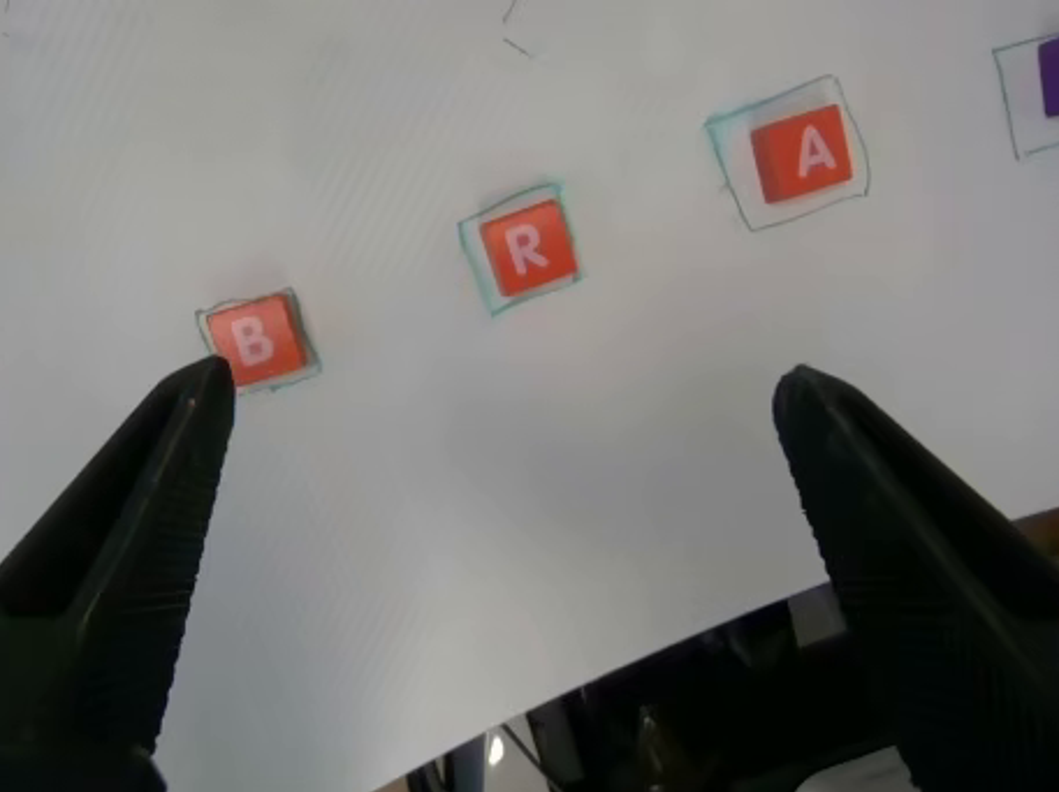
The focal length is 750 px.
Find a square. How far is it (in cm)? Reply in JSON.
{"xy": [816, 93], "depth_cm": 29.7}
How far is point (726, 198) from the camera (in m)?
0.301
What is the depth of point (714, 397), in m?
0.314
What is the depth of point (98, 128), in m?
0.279
